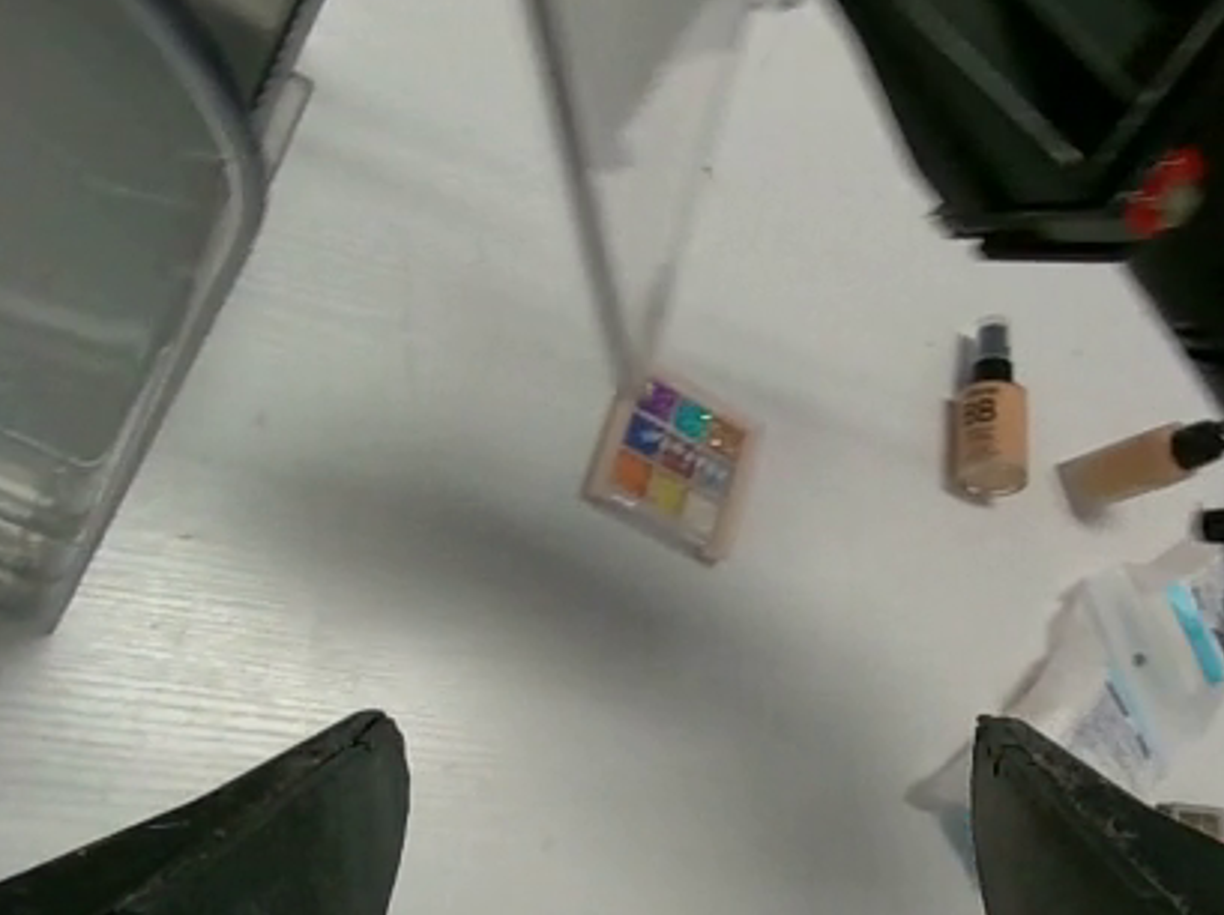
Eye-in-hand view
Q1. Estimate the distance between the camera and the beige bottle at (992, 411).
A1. 62.3 cm.

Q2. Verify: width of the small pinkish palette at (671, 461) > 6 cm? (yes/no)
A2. Yes.

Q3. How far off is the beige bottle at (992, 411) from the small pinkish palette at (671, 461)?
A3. 19.8 cm.

